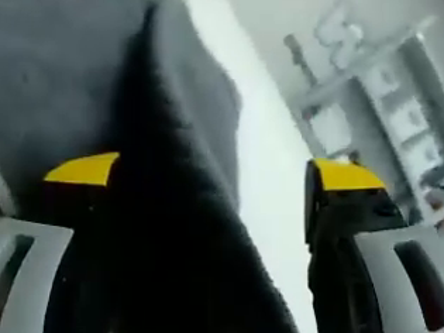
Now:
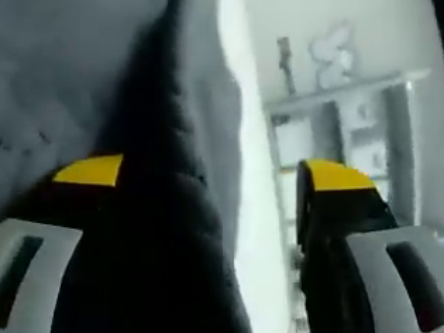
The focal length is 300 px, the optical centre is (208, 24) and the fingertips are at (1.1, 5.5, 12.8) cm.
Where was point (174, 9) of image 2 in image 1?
[150, 22]
